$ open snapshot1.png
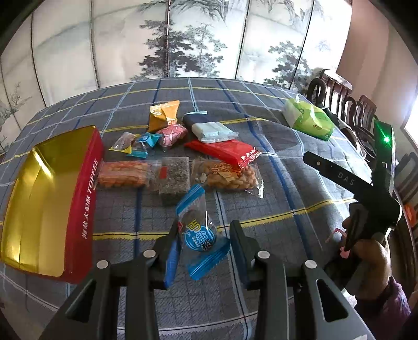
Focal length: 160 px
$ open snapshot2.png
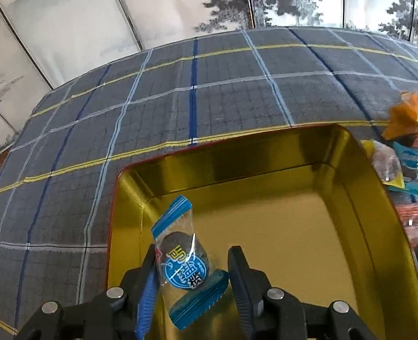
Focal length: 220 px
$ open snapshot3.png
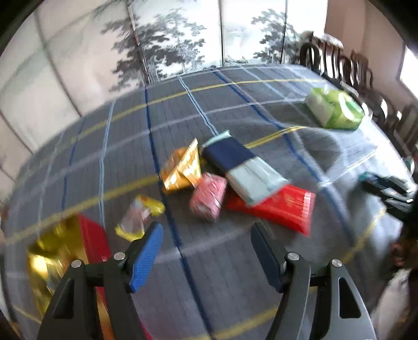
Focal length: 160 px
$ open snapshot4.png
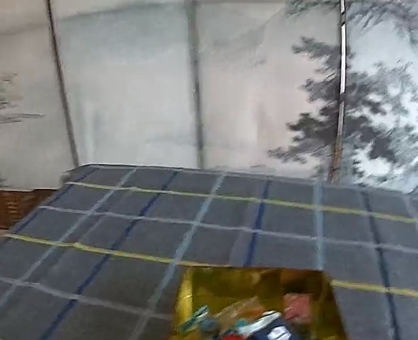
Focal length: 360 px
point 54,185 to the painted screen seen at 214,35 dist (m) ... 0.91
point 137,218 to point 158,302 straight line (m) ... 0.22
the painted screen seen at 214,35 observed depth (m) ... 1.14
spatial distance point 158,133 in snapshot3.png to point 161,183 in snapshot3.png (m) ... 0.11
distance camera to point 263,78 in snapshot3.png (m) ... 0.37
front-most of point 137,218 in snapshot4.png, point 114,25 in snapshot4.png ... point 137,218 in snapshot4.png
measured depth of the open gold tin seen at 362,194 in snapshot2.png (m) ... 0.13
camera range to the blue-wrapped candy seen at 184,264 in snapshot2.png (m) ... 0.09
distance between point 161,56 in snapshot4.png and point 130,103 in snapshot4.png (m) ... 0.21
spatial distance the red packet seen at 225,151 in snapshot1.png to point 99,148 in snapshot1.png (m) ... 0.20
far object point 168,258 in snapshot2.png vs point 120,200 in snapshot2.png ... point 120,200 in snapshot2.png
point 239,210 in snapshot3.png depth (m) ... 0.18
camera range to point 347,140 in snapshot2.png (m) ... 0.14
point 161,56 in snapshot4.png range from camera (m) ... 1.19
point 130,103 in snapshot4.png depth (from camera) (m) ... 1.26
